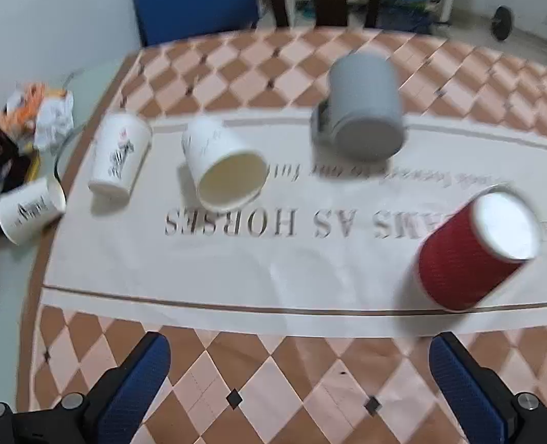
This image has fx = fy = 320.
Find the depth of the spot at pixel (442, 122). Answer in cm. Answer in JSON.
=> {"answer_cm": 35.0}
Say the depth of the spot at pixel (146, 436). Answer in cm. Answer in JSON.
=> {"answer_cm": 23.3}
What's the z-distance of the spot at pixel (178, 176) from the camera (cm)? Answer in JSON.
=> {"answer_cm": 35.7}
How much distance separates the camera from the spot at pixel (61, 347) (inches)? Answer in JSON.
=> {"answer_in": 11.1}
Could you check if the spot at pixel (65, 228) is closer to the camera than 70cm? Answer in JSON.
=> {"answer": true}
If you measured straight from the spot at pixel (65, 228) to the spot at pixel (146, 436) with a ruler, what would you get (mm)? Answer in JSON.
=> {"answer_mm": 274}
